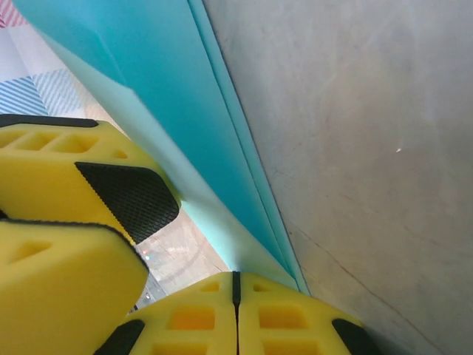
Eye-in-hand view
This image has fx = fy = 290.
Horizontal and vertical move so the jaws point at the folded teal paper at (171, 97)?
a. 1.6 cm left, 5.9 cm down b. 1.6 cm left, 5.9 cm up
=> b.
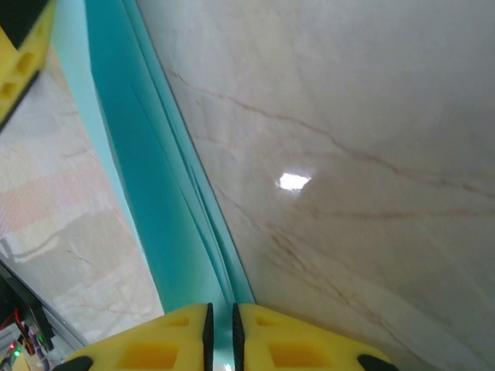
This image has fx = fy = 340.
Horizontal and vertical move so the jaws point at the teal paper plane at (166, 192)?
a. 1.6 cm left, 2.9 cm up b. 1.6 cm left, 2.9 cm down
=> a.
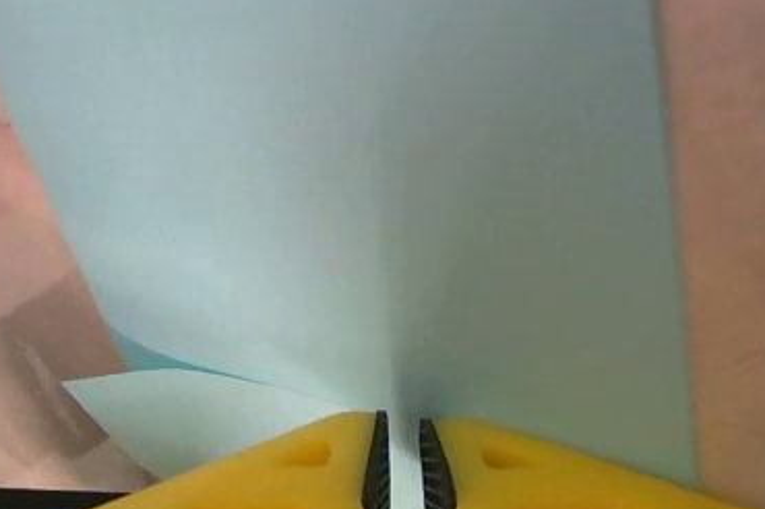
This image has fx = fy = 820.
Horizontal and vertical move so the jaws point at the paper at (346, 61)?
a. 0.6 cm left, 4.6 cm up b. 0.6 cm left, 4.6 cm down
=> a.
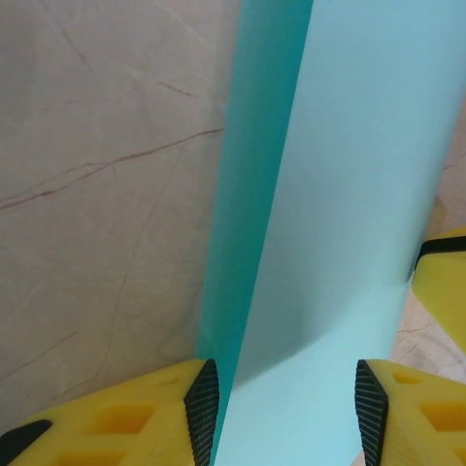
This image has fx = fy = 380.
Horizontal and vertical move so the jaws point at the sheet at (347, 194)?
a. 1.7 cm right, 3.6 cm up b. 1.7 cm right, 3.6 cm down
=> a.
